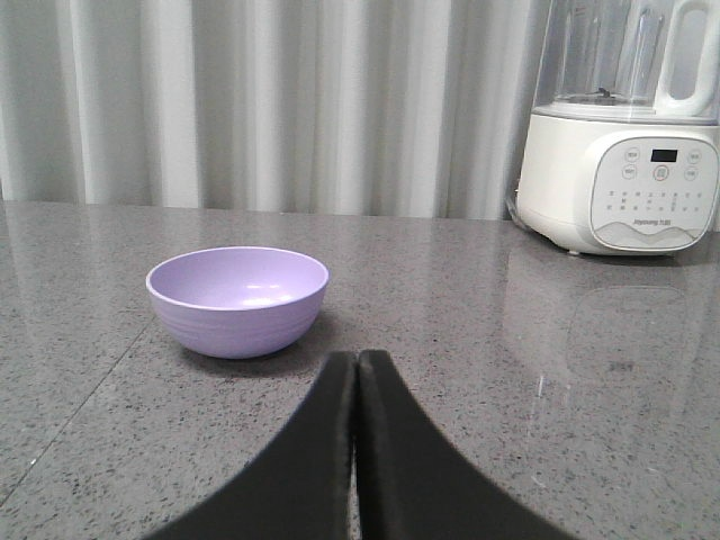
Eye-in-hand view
Query: What's the left-right separation from the fingertips to the bowl (inches)? Spell it out.
Result: Four inches to the left.
Query: Determine if the end effector, advanced 30 inches along its pointing direction, would still be short of the bowl.
Result: No.
